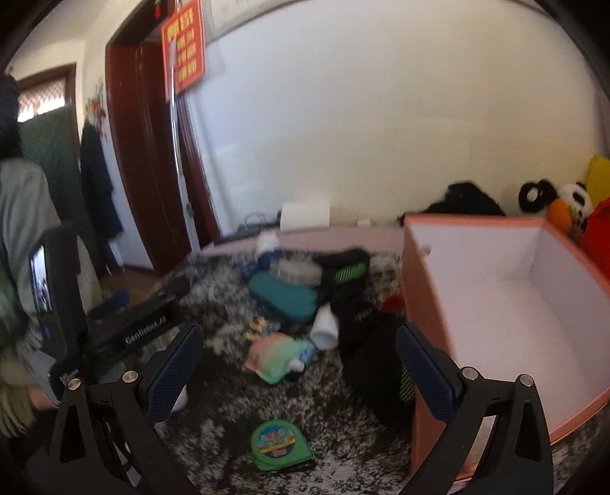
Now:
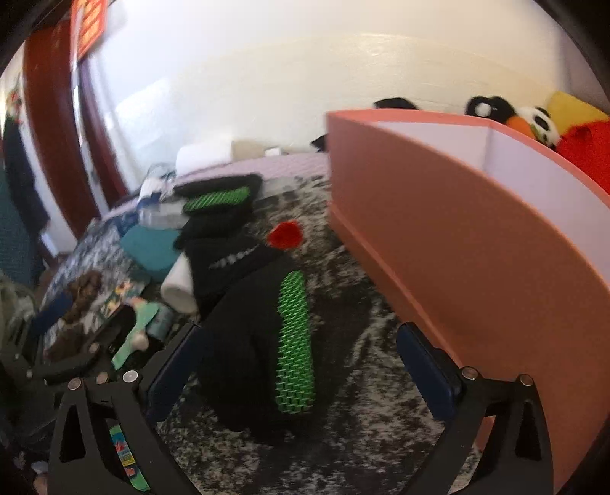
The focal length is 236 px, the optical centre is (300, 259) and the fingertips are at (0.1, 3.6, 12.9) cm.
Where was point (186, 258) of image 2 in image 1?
[331, 313]
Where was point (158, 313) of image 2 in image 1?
[308, 348]
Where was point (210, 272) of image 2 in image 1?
[350, 325]
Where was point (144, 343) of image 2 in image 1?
[302, 367]
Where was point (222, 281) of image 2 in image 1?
[358, 333]
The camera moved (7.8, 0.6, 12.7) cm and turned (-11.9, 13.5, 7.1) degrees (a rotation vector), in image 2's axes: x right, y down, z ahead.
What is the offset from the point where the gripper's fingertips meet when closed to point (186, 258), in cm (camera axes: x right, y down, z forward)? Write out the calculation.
Match in image 1: (331, 313)
Lens distortion: too large to triangulate
Depth ≈ 20.2 cm
Right of the camera ≈ -10.6 cm
Down from the camera ≈ -0.1 cm
From the fingertips = (right, down, depth) - fingertips = (-10.6, -0.1, 20.2) - (0.1, 3.6, 12.9) = (-10.7, -3.7, 7.3) cm
Would the fingertips close on that exact spot? no
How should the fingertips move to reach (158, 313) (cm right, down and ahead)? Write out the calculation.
Match in image 1: (308, 348)
Lens distortion: too large to triangulate
Depth ≈ 18.6 cm
Right of the camera ≈ -13.1 cm
Down from the camera ≈ 5.1 cm
From the fingertips = (right, down, depth) - fingertips = (-13.1, 5.1, 18.6) - (0.1, 3.6, 12.9) = (-13.2, 1.5, 5.7) cm
Would the fingertips close on that exact spot? no
